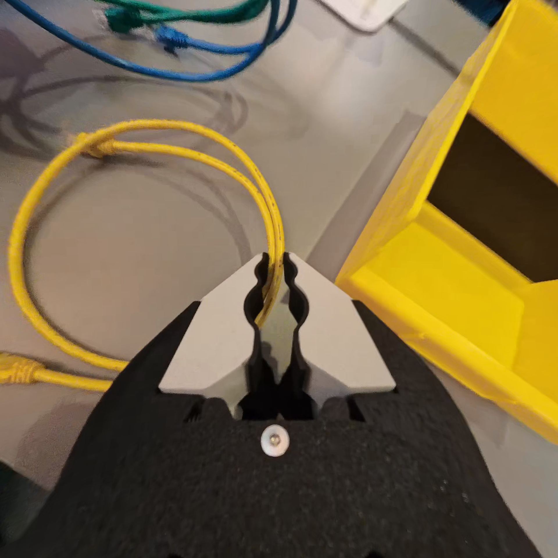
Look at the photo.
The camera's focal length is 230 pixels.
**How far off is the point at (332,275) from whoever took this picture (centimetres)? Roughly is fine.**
Somewhere near 20 centimetres.

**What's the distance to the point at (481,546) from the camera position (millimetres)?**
Around 37 millimetres.

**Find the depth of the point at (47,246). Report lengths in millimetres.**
Looks like 157 millimetres.

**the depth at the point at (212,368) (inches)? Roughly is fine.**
3 inches, roughly.

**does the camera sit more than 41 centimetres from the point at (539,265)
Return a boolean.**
false

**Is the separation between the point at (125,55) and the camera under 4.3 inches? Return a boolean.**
false

